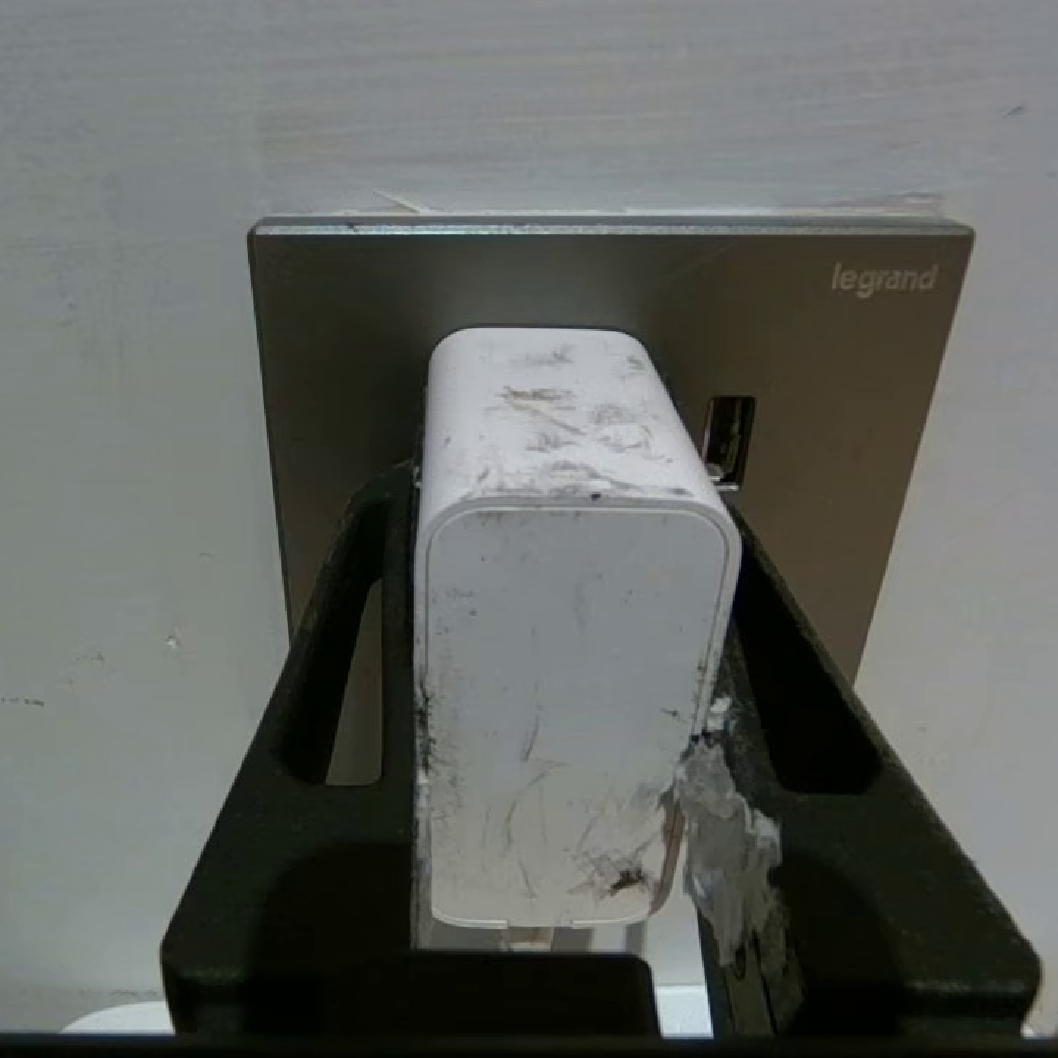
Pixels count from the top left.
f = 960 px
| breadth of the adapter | 3.0 cm. |
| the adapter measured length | 7.2 cm. |
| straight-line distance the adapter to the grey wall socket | 5.9 cm. |
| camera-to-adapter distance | 9.8 cm. |
